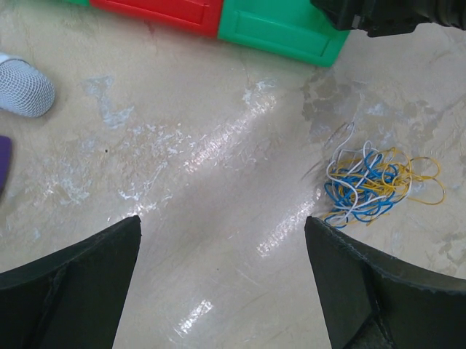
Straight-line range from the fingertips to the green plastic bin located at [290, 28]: 20.7 cm.
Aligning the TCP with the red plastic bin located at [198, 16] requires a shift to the left.
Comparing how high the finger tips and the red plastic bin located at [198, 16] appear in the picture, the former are lower.
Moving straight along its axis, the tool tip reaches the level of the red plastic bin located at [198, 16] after 20.1 cm.
